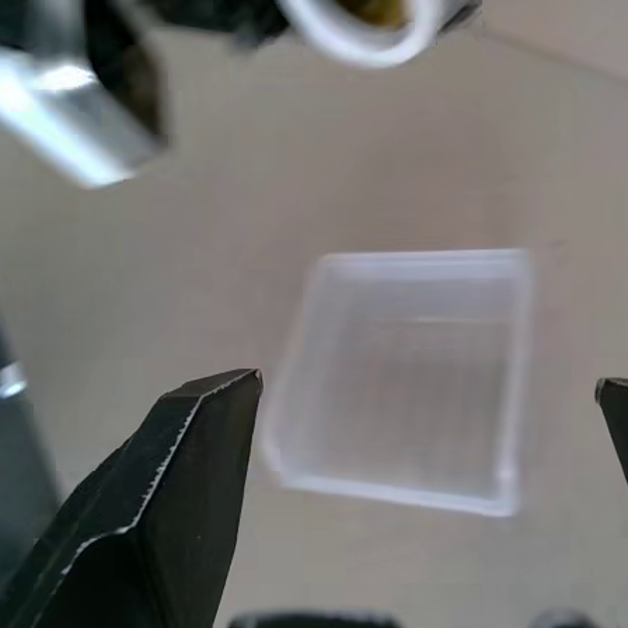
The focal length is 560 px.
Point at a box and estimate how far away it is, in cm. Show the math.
Position in the image: (407, 380)
Endpoints: (280, 364), (525, 384)
Size in the image = √((525 - 280)² + (384 - 364)²) = 246 px
Real size ≈ 13.4 cm
Depth = focal length · real size / size in the image = 560 · 13.4 / 246 = 30.5 cm
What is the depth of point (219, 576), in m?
0.078
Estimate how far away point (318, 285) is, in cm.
33.4
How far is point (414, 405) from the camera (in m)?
0.279
